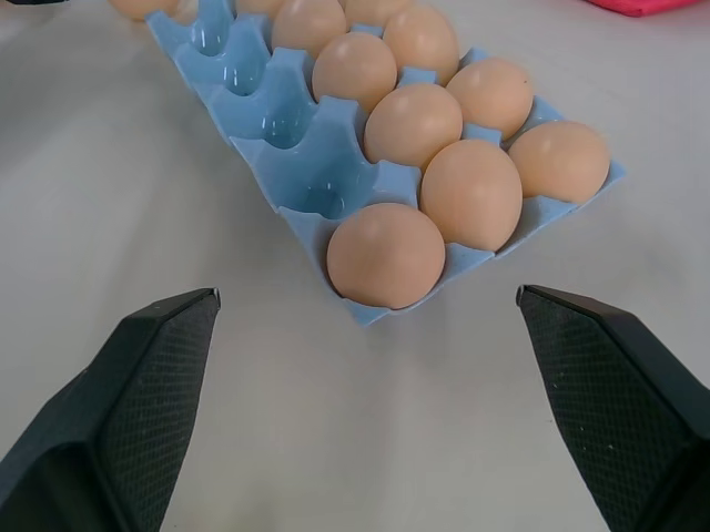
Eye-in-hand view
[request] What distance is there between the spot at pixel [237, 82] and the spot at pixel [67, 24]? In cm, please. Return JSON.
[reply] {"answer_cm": 15.9}
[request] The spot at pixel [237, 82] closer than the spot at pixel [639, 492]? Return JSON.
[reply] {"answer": false}
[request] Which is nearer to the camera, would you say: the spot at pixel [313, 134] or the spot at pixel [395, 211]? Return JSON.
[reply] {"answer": "spot at pixel [395, 211]"}
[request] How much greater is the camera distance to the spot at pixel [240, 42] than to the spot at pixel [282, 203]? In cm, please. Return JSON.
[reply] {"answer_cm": 5.1}
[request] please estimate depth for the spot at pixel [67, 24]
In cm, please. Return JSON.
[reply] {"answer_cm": 29.8}
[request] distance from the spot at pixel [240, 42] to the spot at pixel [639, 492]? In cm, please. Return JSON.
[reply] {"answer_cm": 25.5}
